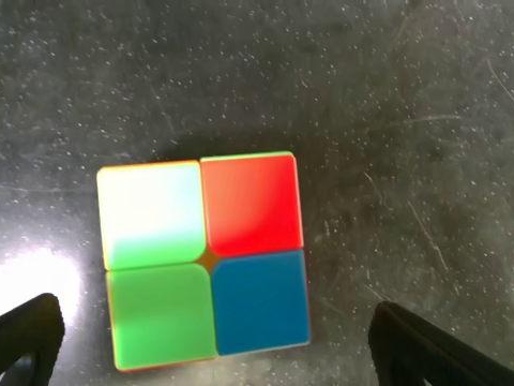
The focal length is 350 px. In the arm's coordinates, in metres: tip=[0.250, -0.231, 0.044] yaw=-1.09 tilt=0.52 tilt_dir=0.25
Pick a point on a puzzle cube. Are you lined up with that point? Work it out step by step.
Puzzle cube: pixel (202, 261)
Spot straight below the gripper: (217, 304)
Error right in the picture: about -0.006 m
Error up in the picture: about 0.014 m
Picture right, in the arm's axes = (cos(yaw), sin(yaw)) = (cos(-1.09), sin(-1.09)) = (0.462, -0.887)
Picture up, in the arm's axes = (-sin(yaw), cos(yaw)) = (0.887, 0.462)
Move = error right * picture right + error up * picture up = -0.006 * (0.462, -0.887) + 0.014 * (0.887, 0.462) = (0.010, 0.012) m
Target = tip + move = (0.250, -0.231) + (0.010, 0.012) = (0.260, -0.219) m
Length of the move = sqrt(0.010^2 + 0.012^2) = 0.016 m
Lined up (within 0.02 m)? 0.016 < 0.02, so yes
